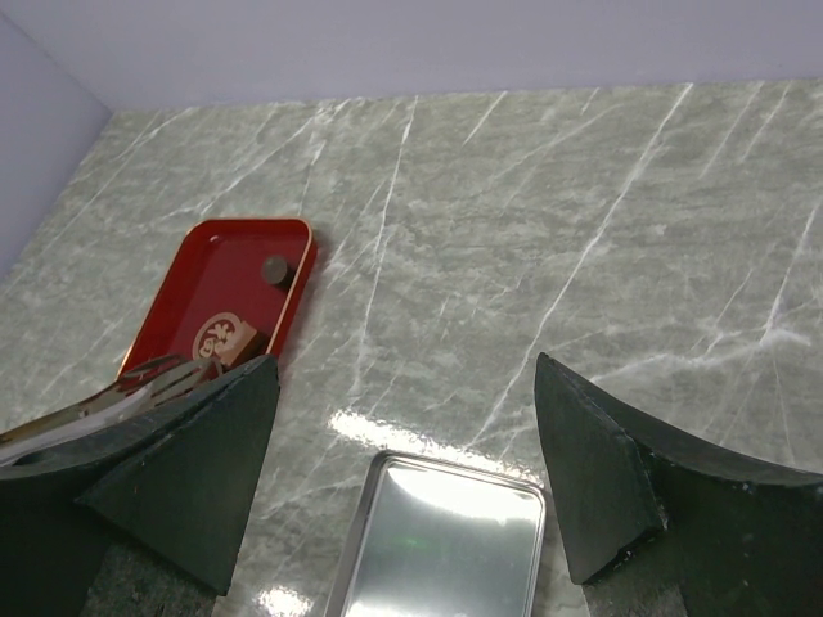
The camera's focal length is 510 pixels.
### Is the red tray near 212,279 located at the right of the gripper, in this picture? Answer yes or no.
No.

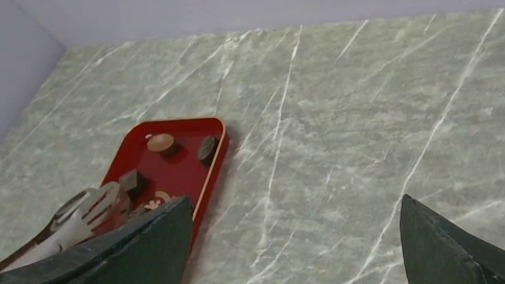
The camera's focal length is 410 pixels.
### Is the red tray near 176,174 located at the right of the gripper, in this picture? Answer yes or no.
No.

